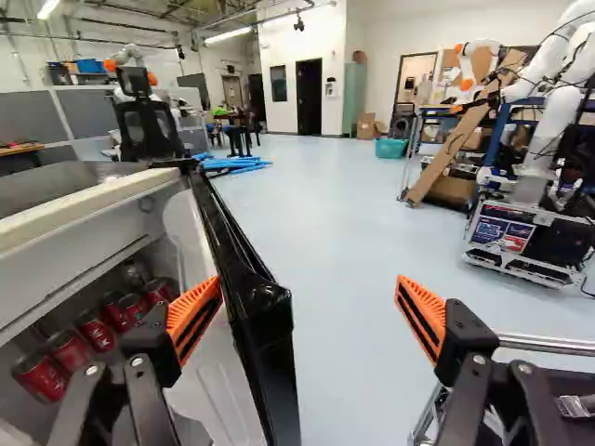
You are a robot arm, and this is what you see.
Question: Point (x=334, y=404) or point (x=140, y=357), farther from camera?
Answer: point (x=334, y=404)

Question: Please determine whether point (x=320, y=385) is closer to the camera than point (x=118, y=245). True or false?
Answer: False

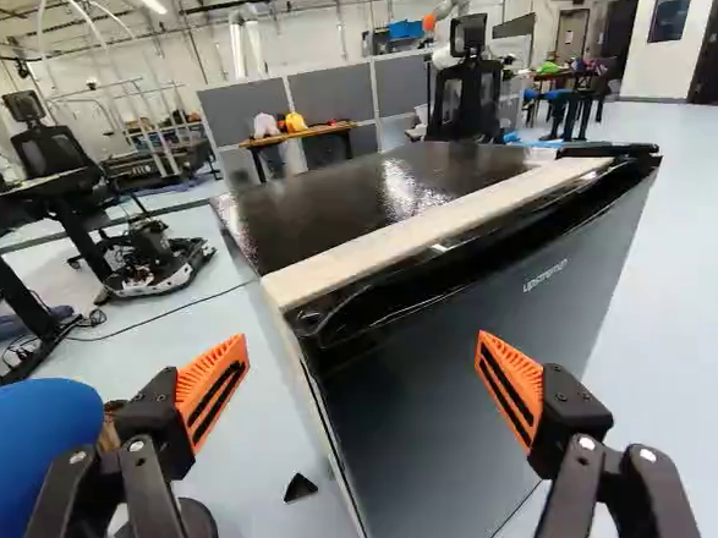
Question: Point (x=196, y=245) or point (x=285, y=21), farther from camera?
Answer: point (x=285, y=21)

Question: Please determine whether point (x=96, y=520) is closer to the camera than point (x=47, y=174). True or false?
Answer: True

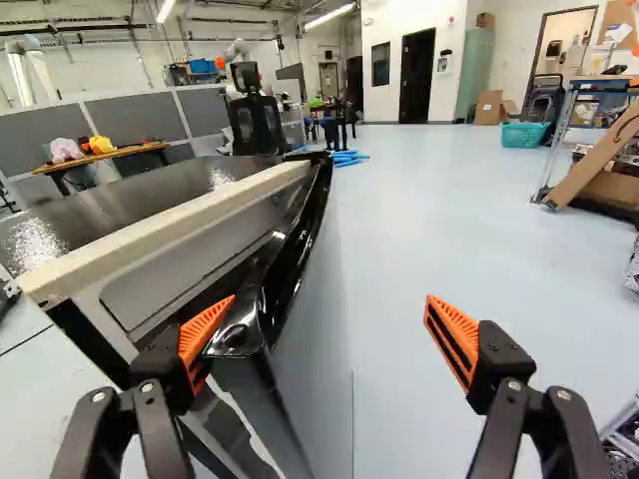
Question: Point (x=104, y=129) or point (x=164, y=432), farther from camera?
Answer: point (x=104, y=129)

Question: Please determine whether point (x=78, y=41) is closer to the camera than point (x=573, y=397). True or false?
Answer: False

